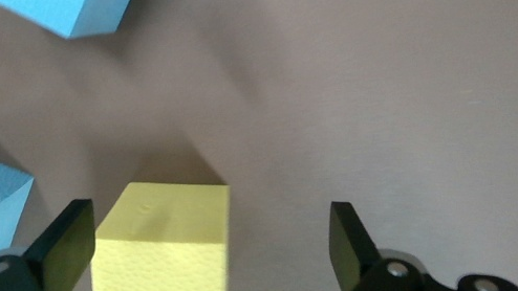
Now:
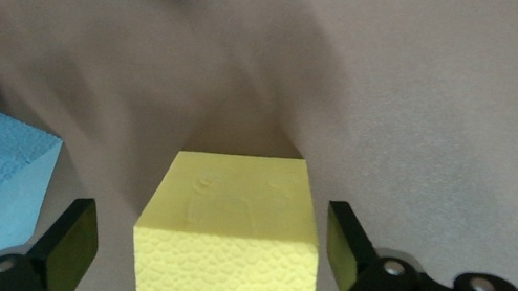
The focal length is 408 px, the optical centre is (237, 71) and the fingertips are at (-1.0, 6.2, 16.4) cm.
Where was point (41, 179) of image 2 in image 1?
[16, 209]
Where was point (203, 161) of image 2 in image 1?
[147, 189]
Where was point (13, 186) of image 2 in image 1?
out of view
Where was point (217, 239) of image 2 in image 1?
[152, 245]
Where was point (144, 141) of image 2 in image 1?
[100, 176]
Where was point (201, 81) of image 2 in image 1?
[144, 127]
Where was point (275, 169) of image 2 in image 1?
[201, 193]
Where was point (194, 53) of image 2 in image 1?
[139, 106]
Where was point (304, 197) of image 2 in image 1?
[222, 212]
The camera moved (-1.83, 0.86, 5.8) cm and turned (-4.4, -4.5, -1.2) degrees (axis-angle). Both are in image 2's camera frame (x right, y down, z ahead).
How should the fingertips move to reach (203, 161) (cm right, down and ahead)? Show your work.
Same point in image 1: (147, 189)
Lens distortion: small
With the camera's turn undone = (147, 189) rotated by (4.4, 4.5, 1.2) degrees = (179, 153)
Shift in x = 179 − 203 = -24 px
Pixels from centre = 179 − 237 = -58 px
Depth = (focal length × move right − pixels from centre × move ahead) / shift = (408 × (-1.83) − (-58) × 5.8) / (-24) = (-746.64 − (-336.4)) / (-24) = -410.24 / (-24) = 17.1 cm
Right of the camera = (x − centre x) × depth / focal length = (203 − 237) × 17.1 / 408 = -1.4 cm
Down from the camera = (y − centre y) × depth / focal length = (161 − 71) × 17.1 / 408 = 3.8 cm
Offset = (right, down, depth) − fingertips = (-1.4, 3.8, 17.1) − (-1.0, 6.2, 16.4) = (-0.4, -2.4, 0.7) cm
Between the fingers? no
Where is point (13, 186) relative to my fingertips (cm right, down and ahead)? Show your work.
Same point in image 1: out of view, so can't triangulate
Depth by eye ≈ 16.5 cm
Right of the camera = (x − centre x) × depth / focal length = (13 − 237) × 16.5 / 408 = -9.1 cm
Down from the camera = (y − centre y) × depth / focal length = (186 − 71) × 16.5 / 408 = 4.7 cm
Offset = (right, down, depth) − fingertips = (-9.1, 4.7, 16.5) − (-1.0, 6.2, 16.4) = (-8.1, -1.5, 0.1) cm
Between the fingers? no
